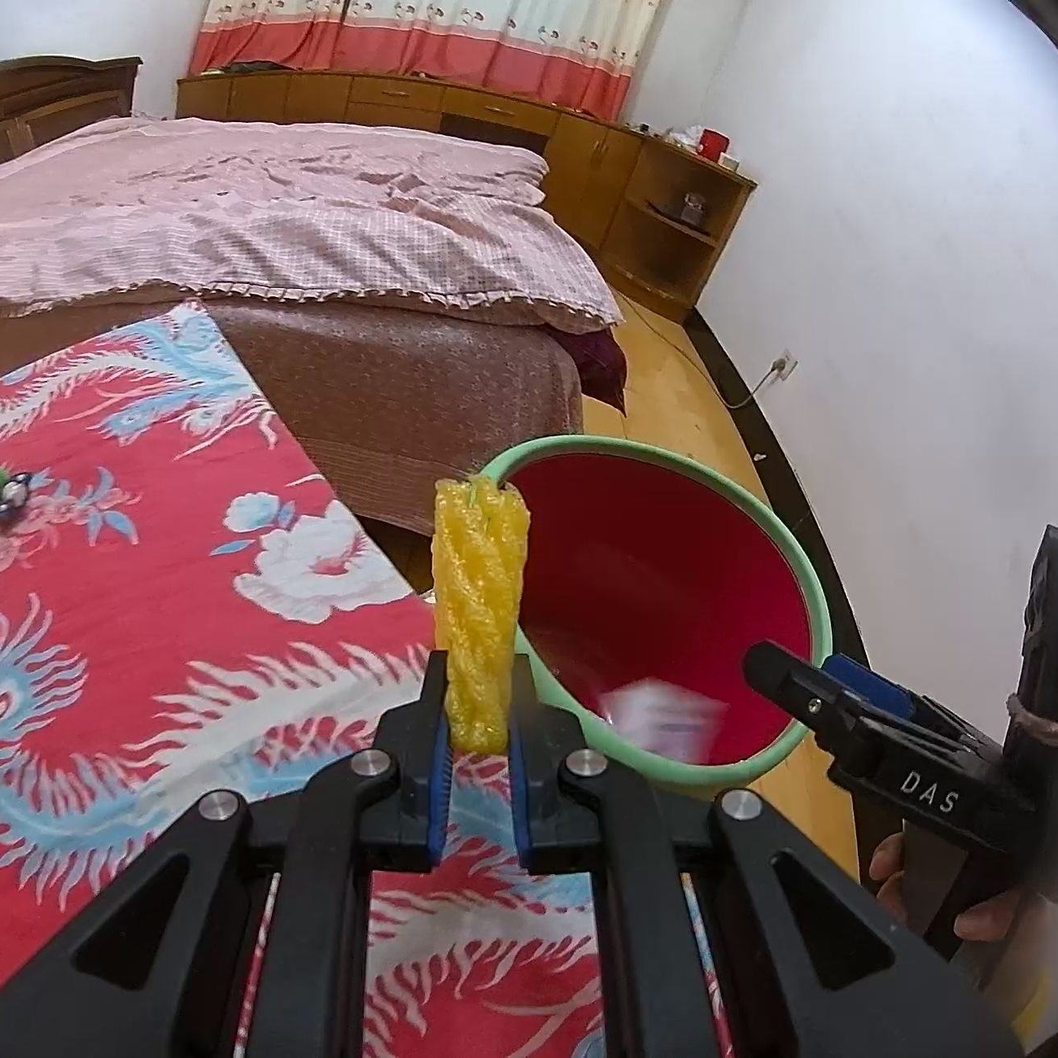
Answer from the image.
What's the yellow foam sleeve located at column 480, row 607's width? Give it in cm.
2.0 centimeters
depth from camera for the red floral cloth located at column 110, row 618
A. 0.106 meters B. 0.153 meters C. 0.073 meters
B. 0.153 meters
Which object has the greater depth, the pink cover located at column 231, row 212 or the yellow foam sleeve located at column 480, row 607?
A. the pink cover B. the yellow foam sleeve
A. the pink cover
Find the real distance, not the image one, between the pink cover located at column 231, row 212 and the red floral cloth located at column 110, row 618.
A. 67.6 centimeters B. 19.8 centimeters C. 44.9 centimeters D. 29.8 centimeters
A. 67.6 centimeters
